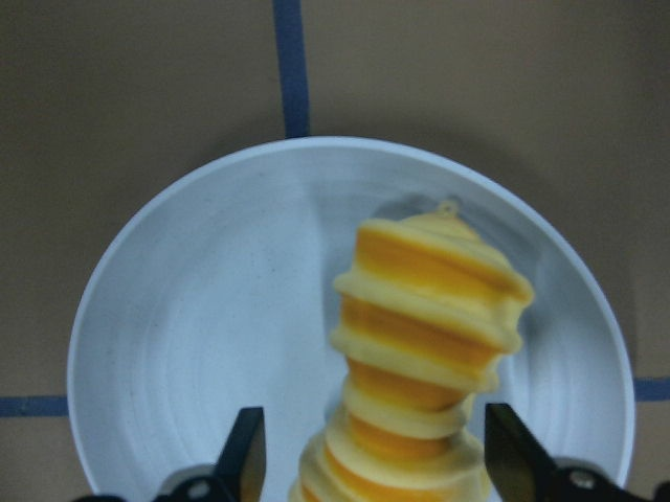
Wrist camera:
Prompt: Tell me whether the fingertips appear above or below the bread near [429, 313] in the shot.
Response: below

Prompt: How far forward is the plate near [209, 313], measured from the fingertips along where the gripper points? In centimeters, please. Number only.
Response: 3.9

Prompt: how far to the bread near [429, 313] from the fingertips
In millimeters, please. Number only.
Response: 47

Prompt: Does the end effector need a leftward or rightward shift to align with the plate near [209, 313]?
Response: left

